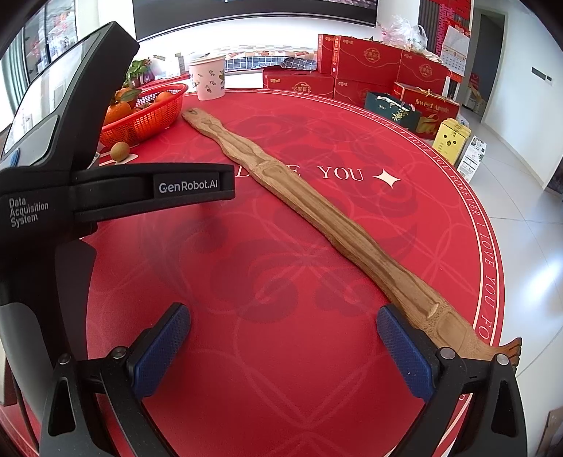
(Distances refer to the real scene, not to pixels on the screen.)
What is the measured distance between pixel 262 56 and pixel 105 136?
135.9 cm

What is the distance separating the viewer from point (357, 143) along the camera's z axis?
0.23 meters

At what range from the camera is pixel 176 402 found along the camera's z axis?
3.04 inches

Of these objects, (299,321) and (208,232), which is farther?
(208,232)

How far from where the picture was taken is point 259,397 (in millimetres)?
83

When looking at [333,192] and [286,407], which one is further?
[333,192]

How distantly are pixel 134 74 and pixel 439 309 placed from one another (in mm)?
2112

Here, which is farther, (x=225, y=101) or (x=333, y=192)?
(x=225, y=101)

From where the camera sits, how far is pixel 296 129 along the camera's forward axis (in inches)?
9.84

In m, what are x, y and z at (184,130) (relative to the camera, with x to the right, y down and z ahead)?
(-0.129, -0.133, 0.262)

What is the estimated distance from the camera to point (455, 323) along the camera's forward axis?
9.4 centimetres

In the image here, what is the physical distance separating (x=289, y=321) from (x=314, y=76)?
137.3 cm

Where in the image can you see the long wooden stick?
(317, 217)

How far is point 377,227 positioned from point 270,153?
4.82 inches

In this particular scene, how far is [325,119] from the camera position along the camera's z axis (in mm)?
274

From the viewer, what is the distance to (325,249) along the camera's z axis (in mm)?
138

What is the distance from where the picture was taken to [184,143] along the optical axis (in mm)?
236

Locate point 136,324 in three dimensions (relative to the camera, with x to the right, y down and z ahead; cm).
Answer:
(-8.5, 5.5, 10.3)
